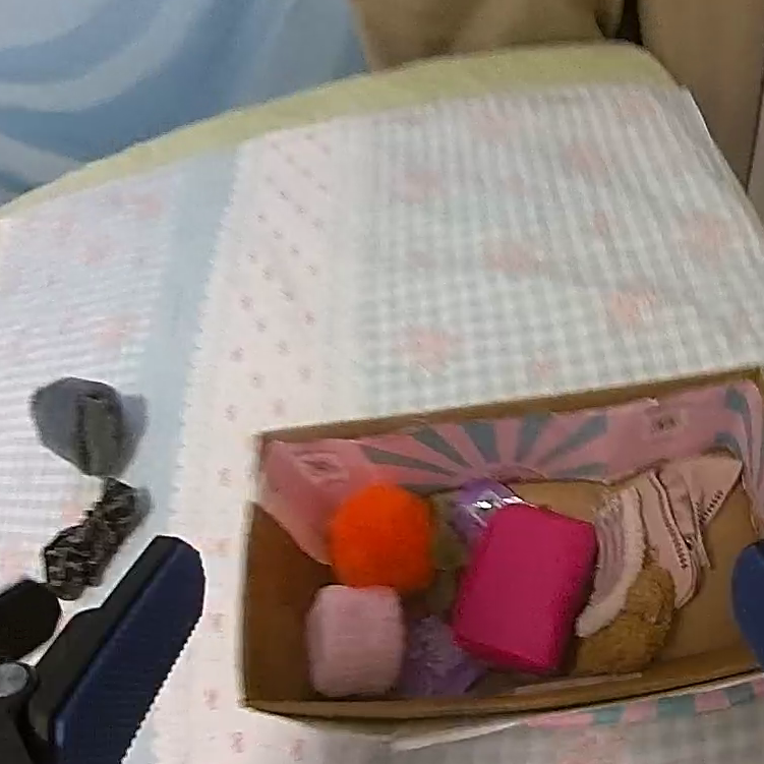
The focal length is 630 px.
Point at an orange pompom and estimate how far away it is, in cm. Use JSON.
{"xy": [377, 534], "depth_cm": 36.4}
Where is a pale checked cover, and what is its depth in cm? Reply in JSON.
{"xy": [515, 242], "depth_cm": 56.3}
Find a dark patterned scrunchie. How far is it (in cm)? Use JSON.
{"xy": [95, 537], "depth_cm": 44.3}
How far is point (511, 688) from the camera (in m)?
0.348
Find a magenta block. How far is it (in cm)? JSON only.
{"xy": [525, 600], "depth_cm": 34.5}
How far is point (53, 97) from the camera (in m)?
0.908
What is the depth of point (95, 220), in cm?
72.4
